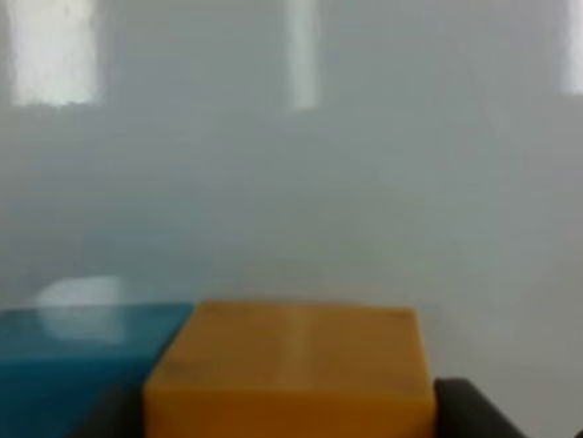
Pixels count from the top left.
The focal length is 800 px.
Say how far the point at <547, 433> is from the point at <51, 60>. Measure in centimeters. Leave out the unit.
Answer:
12.9
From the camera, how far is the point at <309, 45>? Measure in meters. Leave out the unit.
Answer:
0.164
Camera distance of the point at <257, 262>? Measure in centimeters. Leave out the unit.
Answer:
16.7
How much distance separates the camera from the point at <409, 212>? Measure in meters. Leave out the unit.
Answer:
0.167
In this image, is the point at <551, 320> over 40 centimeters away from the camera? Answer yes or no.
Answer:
no
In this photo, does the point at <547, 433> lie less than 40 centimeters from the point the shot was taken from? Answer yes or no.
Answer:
yes
